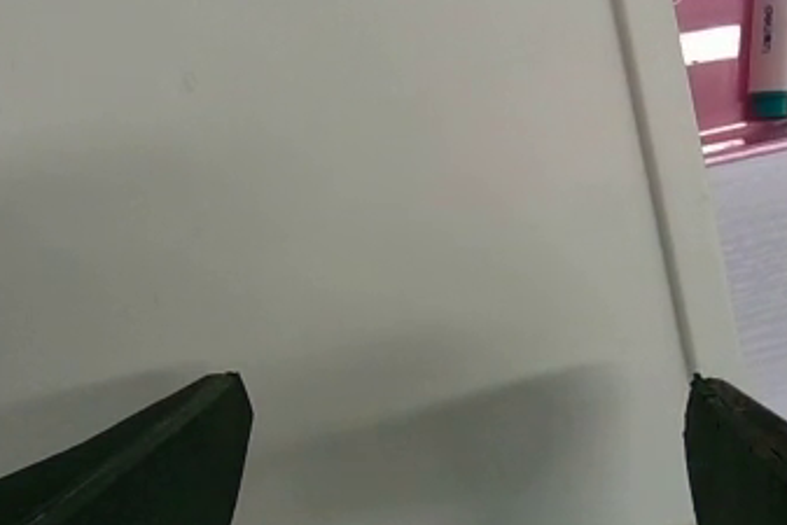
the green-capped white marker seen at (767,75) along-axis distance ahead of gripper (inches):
4.7
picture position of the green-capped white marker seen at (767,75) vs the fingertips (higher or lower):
higher
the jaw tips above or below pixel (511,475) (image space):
above
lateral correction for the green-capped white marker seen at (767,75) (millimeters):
right: 80
